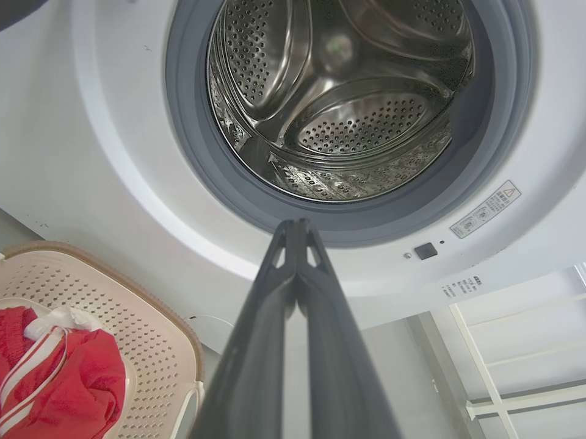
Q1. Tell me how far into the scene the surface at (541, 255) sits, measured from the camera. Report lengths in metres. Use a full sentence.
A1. Seen from the camera, the surface at (541, 255) lies at a depth of 0.325 metres.

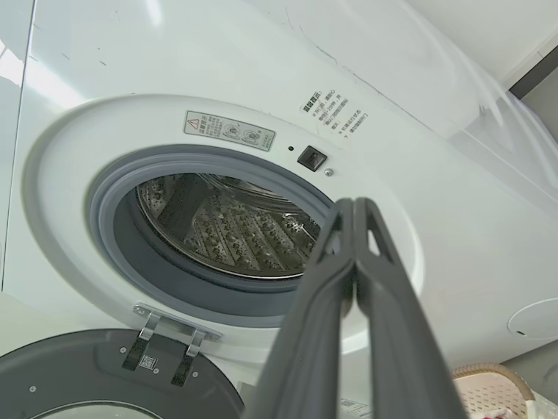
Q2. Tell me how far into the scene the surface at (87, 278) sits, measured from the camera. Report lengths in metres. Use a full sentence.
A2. Seen from the camera, the surface at (87, 278) lies at a depth of 0.579 metres.

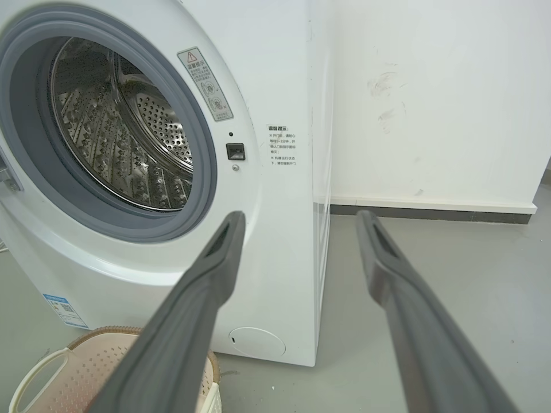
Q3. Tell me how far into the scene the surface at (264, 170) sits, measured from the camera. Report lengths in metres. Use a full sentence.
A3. Seen from the camera, the surface at (264, 170) lies at a depth of 0.339 metres.

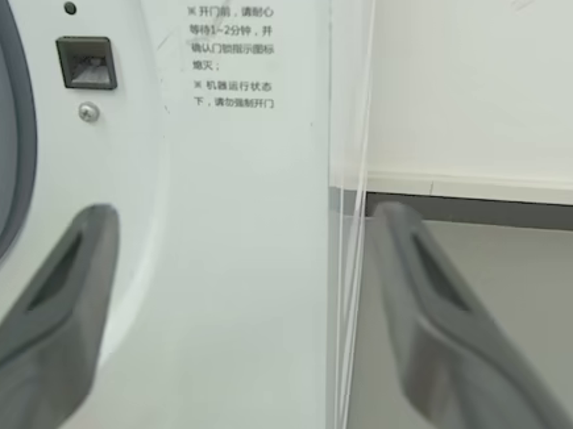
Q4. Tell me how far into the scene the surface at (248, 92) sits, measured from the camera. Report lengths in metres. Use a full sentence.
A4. Seen from the camera, the surface at (248, 92) lies at a depth of 0.227 metres.

